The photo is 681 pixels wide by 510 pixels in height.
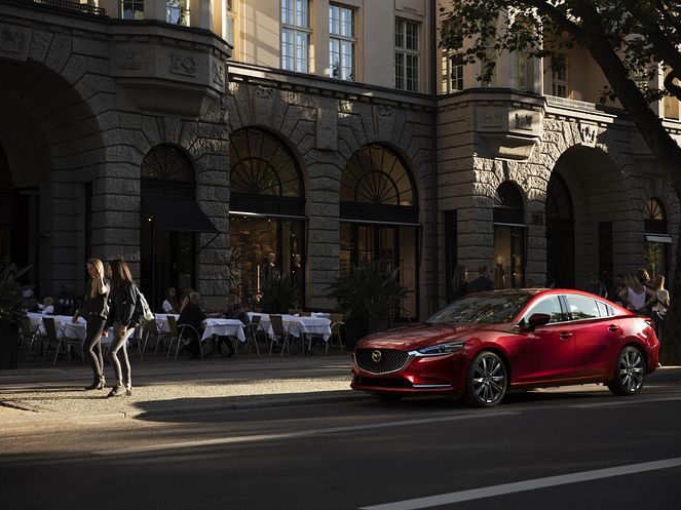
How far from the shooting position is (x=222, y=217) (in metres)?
25.4

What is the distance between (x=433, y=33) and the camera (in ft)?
103

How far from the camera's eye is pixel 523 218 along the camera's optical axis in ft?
107

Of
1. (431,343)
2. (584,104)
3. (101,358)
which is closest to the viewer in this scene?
(431,343)

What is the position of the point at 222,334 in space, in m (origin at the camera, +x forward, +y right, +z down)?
(20.64, -2.37, 1.59)

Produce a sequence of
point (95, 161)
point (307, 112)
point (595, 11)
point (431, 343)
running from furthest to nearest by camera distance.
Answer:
point (307, 112) → point (95, 161) → point (595, 11) → point (431, 343)

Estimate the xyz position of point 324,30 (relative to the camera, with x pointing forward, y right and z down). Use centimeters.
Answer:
(2864, -46, -625)

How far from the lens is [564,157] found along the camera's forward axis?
119 ft

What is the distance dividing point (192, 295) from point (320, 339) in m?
5.92

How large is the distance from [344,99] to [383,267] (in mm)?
4881

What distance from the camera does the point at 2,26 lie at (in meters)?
21.5

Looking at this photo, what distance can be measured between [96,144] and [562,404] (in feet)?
45.8

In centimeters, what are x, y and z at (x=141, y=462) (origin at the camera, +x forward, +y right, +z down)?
(868, -168, 175)

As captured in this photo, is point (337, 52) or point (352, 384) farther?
point (337, 52)

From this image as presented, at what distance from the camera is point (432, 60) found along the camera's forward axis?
31297 millimetres

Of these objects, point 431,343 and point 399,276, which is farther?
point 399,276

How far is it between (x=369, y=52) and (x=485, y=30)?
7831 mm

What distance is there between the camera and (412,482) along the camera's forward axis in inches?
300

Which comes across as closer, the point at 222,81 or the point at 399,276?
the point at 222,81

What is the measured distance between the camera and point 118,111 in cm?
2339

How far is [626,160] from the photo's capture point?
35.8m

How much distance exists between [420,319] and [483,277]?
10.5 meters

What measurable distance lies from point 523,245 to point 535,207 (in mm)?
1262
